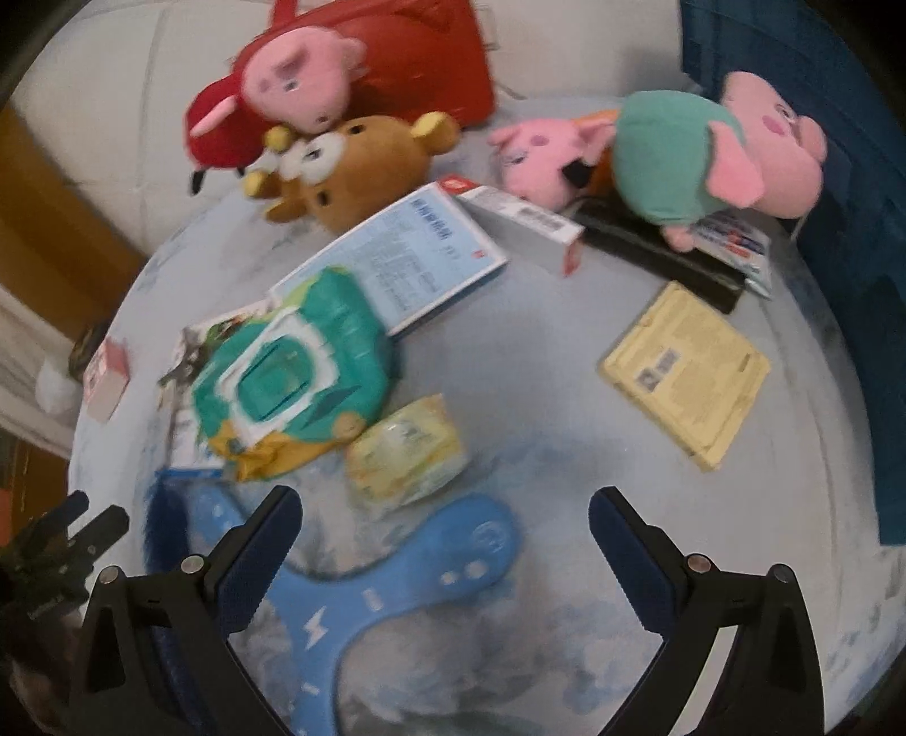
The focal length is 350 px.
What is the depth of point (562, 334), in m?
0.229
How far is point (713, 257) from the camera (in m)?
0.193
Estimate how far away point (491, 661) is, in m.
0.157
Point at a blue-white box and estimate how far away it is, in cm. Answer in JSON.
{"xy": [419, 255], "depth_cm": 24.9}
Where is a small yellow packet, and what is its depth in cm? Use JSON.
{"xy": [405, 453], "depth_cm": 19.8}
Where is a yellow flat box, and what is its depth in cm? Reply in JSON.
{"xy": [686, 368], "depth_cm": 18.7}
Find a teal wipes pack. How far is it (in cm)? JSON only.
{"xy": [295, 368], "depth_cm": 21.2}
